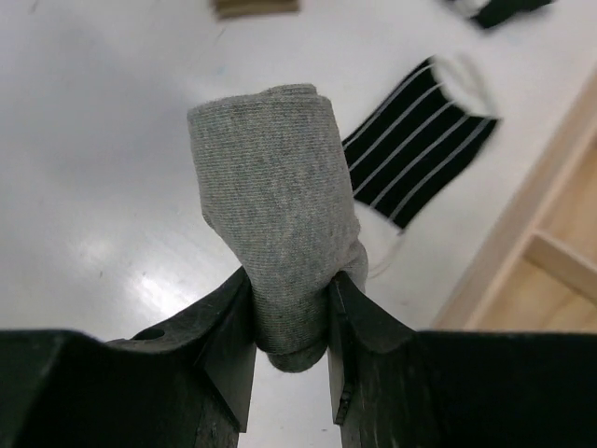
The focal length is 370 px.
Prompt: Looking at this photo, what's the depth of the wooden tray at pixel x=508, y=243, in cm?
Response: 25.0 cm

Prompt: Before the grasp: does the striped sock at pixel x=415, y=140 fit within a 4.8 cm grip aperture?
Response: Nope

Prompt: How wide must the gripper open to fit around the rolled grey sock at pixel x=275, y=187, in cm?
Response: 4.6 cm

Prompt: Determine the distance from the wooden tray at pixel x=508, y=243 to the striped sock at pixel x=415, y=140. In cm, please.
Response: 10.3 cm

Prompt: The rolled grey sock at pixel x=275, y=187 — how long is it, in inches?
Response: 3.6 in

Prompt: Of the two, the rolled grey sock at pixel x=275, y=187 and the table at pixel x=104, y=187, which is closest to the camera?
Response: The rolled grey sock

